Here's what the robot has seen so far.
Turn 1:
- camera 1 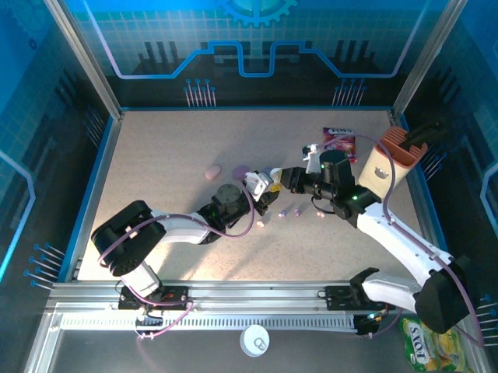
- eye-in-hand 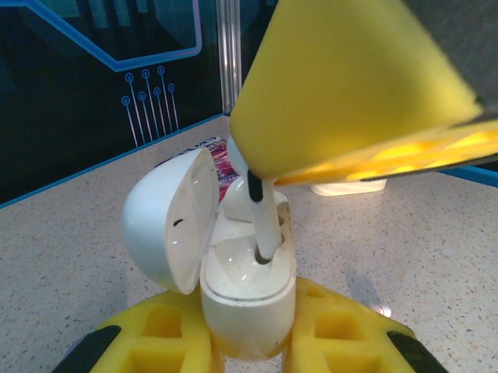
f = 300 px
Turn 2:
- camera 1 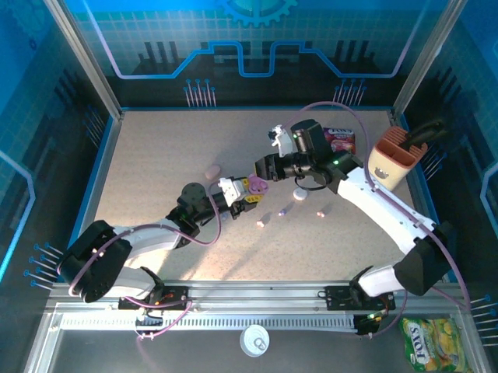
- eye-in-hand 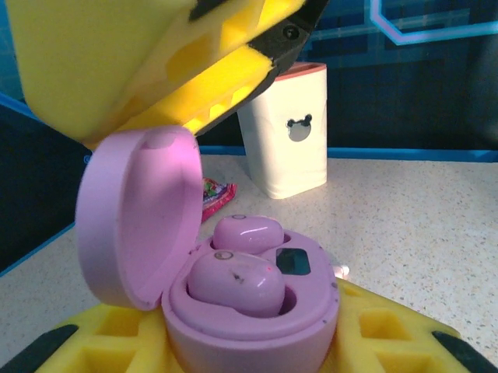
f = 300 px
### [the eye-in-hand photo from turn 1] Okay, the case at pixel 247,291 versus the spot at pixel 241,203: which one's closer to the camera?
the case at pixel 247,291

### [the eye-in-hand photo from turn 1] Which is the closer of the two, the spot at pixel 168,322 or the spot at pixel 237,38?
the spot at pixel 168,322

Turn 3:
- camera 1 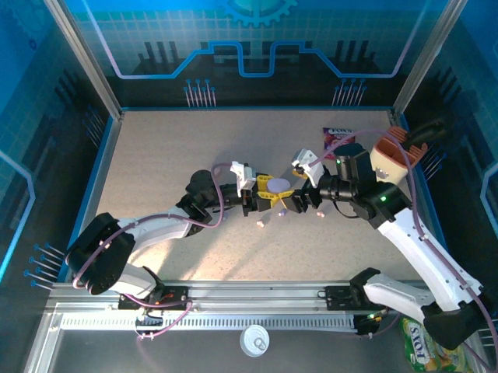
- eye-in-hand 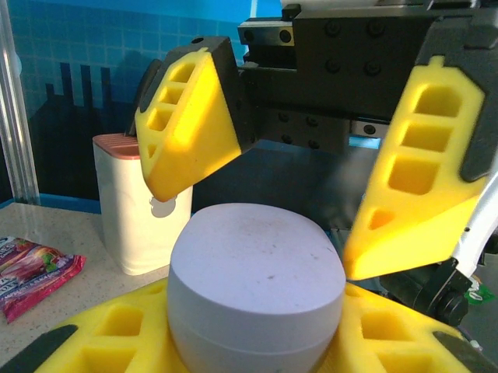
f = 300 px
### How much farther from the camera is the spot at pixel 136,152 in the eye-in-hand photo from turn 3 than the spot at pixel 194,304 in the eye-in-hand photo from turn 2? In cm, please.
36.5 centimetres

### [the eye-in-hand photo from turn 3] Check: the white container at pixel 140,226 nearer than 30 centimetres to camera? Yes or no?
no

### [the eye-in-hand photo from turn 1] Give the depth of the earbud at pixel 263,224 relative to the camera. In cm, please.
6.4 centimetres

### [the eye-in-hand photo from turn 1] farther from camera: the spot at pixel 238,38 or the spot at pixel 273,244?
the spot at pixel 238,38

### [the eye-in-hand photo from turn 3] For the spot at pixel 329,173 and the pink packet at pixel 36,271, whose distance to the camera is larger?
the spot at pixel 329,173

